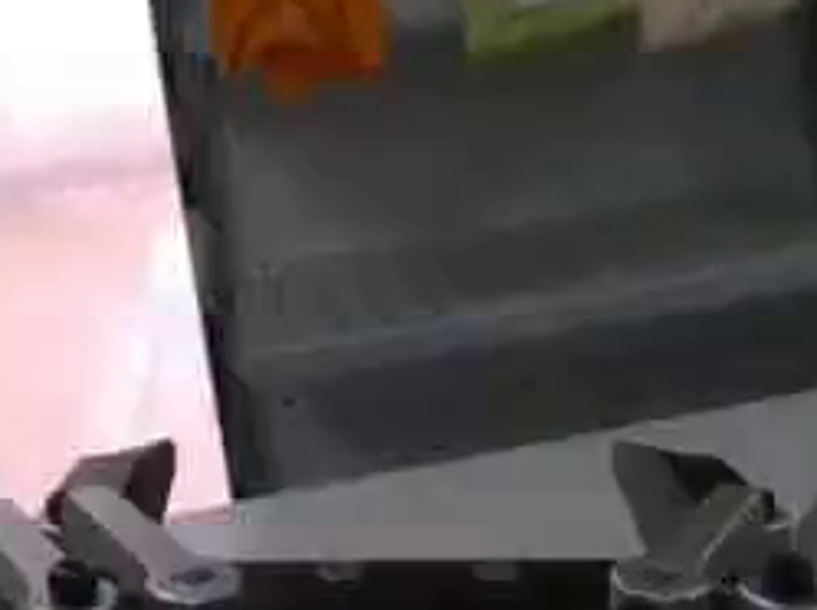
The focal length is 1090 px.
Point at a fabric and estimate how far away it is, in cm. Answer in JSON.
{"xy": [296, 1], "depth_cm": 113.4}
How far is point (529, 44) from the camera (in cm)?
116.2
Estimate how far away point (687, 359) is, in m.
1.591
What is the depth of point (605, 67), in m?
1.572
